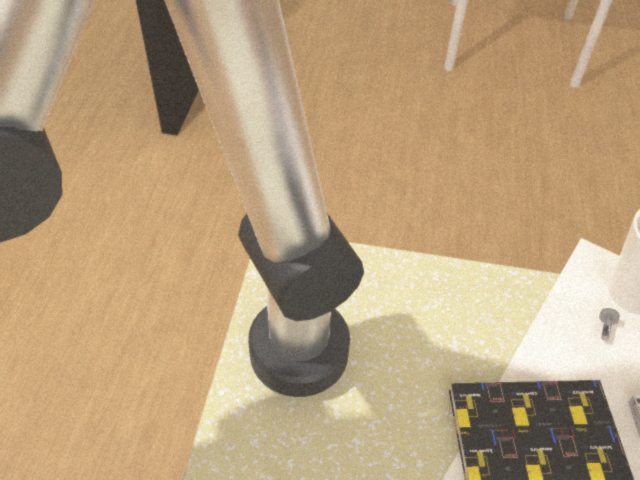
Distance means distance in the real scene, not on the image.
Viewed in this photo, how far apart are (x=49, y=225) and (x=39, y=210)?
135.0 centimetres

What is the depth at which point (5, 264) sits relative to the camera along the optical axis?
5.073ft

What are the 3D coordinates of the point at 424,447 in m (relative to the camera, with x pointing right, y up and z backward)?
(0.095, -0.188, -0.612)

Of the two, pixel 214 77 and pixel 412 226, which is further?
pixel 412 226

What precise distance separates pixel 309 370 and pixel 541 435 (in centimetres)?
21.6

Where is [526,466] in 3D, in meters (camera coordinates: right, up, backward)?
(0.180, -0.197, -0.587)

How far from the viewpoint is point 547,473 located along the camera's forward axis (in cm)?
58.4

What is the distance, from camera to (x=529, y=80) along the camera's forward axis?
6.735ft

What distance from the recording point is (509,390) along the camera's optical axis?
2.081 ft

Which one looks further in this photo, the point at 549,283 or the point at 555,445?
the point at 549,283

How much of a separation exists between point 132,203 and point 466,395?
4.047 ft

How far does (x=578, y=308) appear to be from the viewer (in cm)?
71.5

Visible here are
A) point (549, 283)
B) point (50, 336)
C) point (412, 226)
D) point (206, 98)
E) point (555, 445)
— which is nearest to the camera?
point (206, 98)

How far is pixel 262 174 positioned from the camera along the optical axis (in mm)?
425

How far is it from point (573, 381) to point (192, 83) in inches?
59.43

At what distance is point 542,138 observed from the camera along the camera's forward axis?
1.881 m

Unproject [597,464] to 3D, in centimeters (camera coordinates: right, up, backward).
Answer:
(24.3, -19.6, -59.0)

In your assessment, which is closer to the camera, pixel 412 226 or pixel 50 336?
pixel 50 336

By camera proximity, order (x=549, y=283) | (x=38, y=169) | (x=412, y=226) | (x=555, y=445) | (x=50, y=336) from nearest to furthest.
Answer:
(x=38, y=169) → (x=555, y=445) → (x=549, y=283) → (x=50, y=336) → (x=412, y=226)

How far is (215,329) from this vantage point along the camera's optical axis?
144.9 cm

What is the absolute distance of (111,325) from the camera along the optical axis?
144.9cm

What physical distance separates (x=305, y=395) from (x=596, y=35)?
65.20 inches

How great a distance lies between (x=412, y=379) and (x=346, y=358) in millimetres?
70
